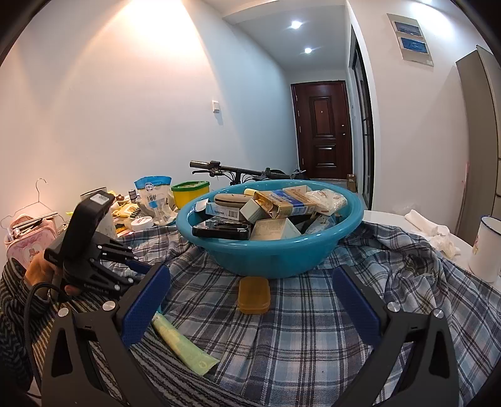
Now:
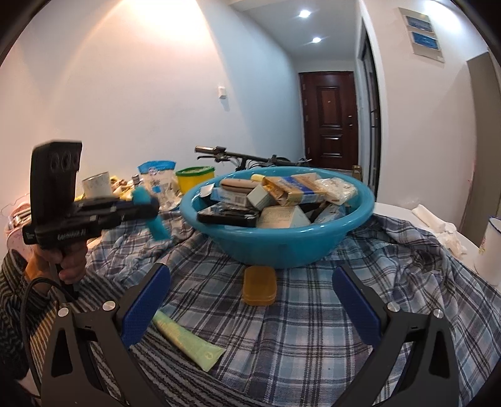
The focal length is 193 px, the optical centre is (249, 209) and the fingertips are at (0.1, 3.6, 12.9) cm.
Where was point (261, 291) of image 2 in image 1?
[255, 300]
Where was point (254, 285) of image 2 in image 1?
[248, 295]
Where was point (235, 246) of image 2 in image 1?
[229, 258]
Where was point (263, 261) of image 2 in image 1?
[257, 272]
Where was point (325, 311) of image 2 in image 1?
[318, 317]
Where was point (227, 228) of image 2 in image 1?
[221, 241]
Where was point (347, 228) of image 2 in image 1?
[337, 237]
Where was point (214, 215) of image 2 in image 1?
[208, 229]
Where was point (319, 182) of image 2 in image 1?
[309, 195]
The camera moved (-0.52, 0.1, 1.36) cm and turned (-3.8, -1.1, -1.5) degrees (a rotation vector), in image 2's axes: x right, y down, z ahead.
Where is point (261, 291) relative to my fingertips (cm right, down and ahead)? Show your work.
Match in image 1: (255, 300)
Lens distortion: small
With the camera's turn undone = (255, 300) rotated by (3.8, 1.1, 1.5) degrees = (256, 285)
Shift in y = 285 - 291 = -6 px, too small to triangulate
Depth ~ 22.4 cm
Right of the camera ~ 1.5 cm
Down from the camera ~ 10.2 cm
From the fingertips = (right, down, depth) - fingertips = (1.5, 10.2, 22.4) - (0.1, 3.6, 12.9) = (1.4, 6.6, 9.5) cm
Between the fingers? no
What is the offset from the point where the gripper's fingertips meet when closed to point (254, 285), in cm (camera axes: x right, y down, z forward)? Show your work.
Match in image 1: (248, 295)
Lens distortion: small
With the camera's turn undone = (248, 295) rotated by (3.8, 1.1, 1.5) degrees = (250, 280)
Shift in y = 280 - 285 = -5 px, too small to triangulate
Depth ~ 23.4 cm
Right of the camera ~ 0.6 cm
Down from the camera ~ 9.8 cm
From the fingertips = (right, down, depth) - fingertips = (0.6, 9.8, 23.4) - (0.1, 3.6, 12.9) = (0.5, 6.2, 10.5) cm
Between the fingers? no
